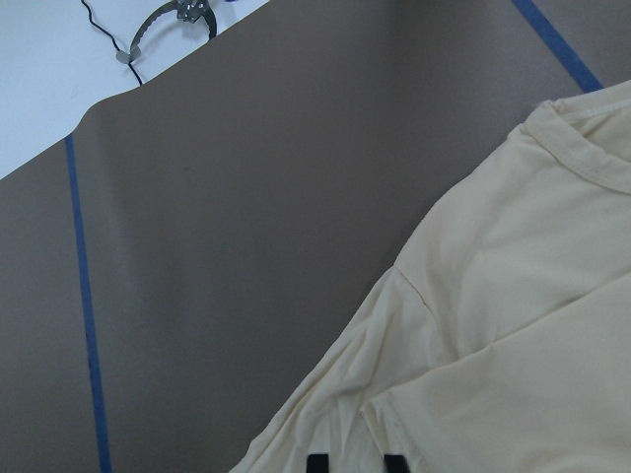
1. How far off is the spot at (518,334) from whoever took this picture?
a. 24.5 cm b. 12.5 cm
a. 24.5 cm
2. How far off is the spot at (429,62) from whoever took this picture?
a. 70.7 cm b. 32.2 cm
b. 32.2 cm
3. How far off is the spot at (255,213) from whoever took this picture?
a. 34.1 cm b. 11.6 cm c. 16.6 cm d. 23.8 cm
a. 34.1 cm
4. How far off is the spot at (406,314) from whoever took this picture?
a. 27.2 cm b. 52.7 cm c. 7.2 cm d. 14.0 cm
a. 27.2 cm
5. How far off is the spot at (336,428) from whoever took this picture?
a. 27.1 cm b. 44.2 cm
a. 27.1 cm
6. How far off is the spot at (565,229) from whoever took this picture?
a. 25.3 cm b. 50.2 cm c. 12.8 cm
a. 25.3 cm
